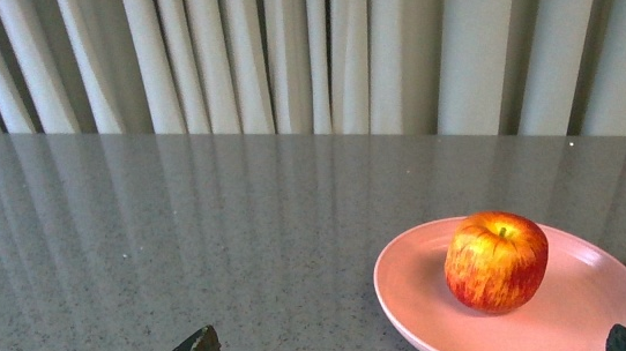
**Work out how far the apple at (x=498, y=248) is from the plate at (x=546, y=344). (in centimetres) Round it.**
8 centimetres

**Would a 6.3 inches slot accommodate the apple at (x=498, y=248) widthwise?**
Yes

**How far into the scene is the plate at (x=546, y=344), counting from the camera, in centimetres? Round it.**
31 centimetres

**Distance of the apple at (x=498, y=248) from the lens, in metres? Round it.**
0.30 metres

